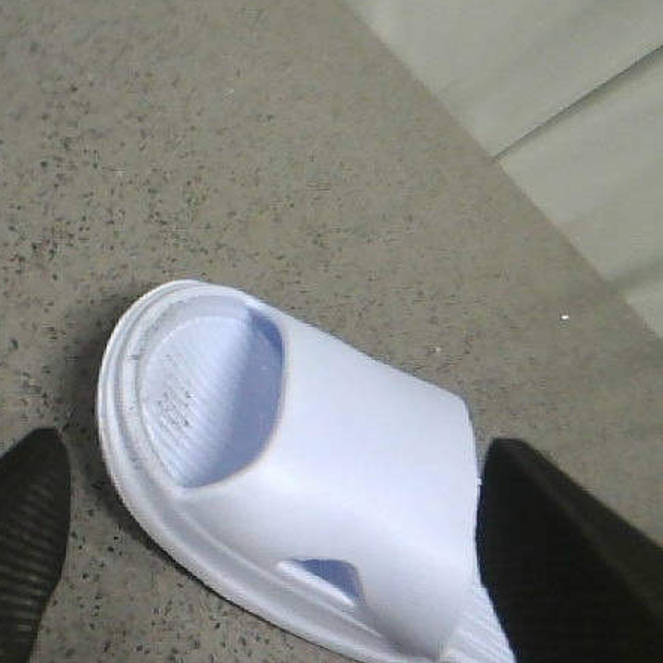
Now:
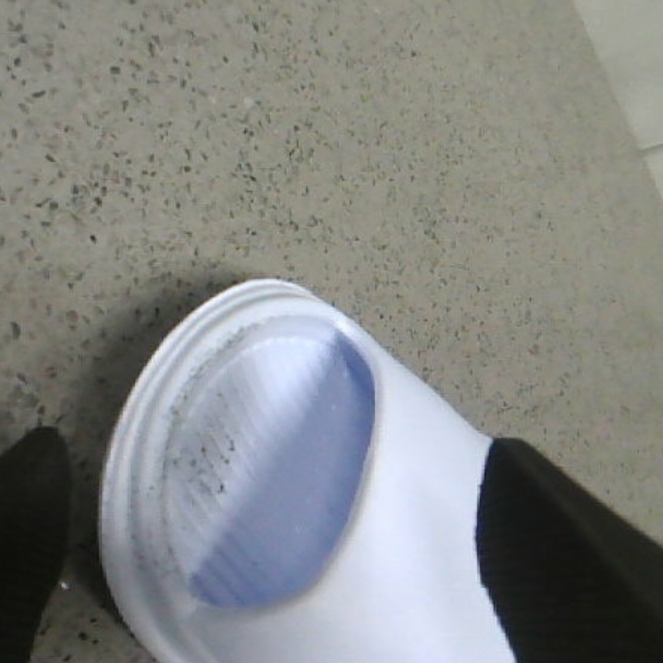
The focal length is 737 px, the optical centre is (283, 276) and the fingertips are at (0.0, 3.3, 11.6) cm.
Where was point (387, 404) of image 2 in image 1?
[292, 343]
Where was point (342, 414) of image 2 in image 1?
[272, 372]
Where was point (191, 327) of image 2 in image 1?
[135, 310]
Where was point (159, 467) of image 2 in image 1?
[133, 394]
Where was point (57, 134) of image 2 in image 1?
[13, 212]
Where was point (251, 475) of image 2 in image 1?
[207, 415]
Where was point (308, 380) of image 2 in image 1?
[237, 350]
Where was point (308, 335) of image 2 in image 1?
[227, 314]
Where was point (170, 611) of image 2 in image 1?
[164, 497]
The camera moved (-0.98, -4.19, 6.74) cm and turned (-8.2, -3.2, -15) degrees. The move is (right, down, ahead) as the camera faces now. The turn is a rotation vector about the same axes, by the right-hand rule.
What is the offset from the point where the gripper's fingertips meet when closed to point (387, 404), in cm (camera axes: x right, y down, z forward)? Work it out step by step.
Same point in image 1: (292, 343)
Lens distortion: small
With the camera's turn undone = (292, 343) rotated by (8.2, 3.2, 15) degrees = (329, 244)
Shift in y = 244 − 404 = -160 px
Pixels from centre = 244 − 276 = -32 px
Depth = (focal length × move down − pixels from centre × move ahead) / shift = (737 × (-4.19) − (-32) × 6.74) / (-160) = (-3088.03 − (-215.68)) / (-160) = -2872.35 / (-160) = 18.0 cm
Right of the camera = (x − centre x) × depth / focal length = (387 − 283) × 18.0 / 737 = 2.5 cm
Down from the camera = (y − centre y) × depth / focal length = (404 − 276) × 18.0 / 737 = 3.1 cm
From the fingertips = (right, down, depth) − fingertips = (2.5, 3.1, 18.0) − (0.0, 3.3, 11.6) = (2.5, -0.2, 6.4) cm
Between the fingers? no
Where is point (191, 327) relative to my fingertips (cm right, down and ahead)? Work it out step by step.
Same point in image 1: (135, 310)
Lens distortion: small
With the camera's turn undone = (135, 310) rotated by (8.2, 3.2, 15) degrees = (186, 171)
Shift in y = 171 − 327 = -156 px
Pixels from centre = 171 − 276 = -105 px
Depth = (focal length × move down − pixels from centre × move ahead) / shift = (737 × (-4.19) − (-105) × 6.74) / (-156) = (-3088.03 − (-707.7)) / (-156) = -2380.33 / (-156) = 15.3 cm
Right of the camera = (x − centre x) × depth / focal length = (191 − 283) × 15.3 / 737 = -1.9 cm
Down from the camera = (y − centre y) × depth / focal length = (327 − 276) × 15.3 / 737 = 1.1 cm
From the fingertips = (right, down, depth) − fingertips = (-1.9, 1.1, 15.3) − (0.0, 3.3, 11.6) = (-1.9, -2.2, 3.7) cm
Between the fingers? no
